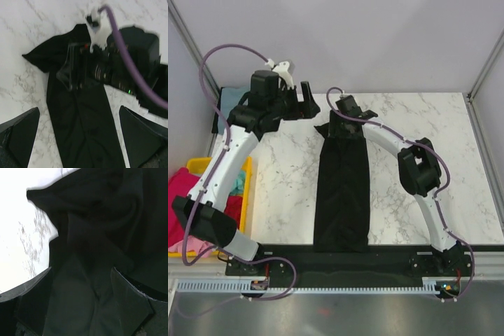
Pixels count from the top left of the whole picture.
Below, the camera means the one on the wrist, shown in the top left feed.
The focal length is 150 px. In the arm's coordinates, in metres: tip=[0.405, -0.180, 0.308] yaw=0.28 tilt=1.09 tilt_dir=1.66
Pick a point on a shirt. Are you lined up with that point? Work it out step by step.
Shirt: at (85, 136)
Spot straight below the gripper: (44, 115)
Offset right in the image ≈ 0.124 m
Offset up in the image ≈ -0.064 m
Image right, in the arm's axes = (cos(yaw), sin(yaw)) = (cos(0.28), sin(0.28)) = (0.961, 0.276)
Image up, in the arm's axes = (-sin(yaw), cos(yaw)) = (-0.276, 0.961)
Move = offset right × image right + offset up × image up = 0.124 × (0.961, 0.276) + (-0.064) × (-0.276, 0.961) = (0.137, -0.027) m
Goal = tip + move = (0.405, -0.180) + (0.137, -0.027) = (0.542, -0.207) m
Distance to move = √(0.137² + (-0.027)²) = 0.140 m
Lined up (within 0.02 m)? 0.140 ≥ 0.02, so no
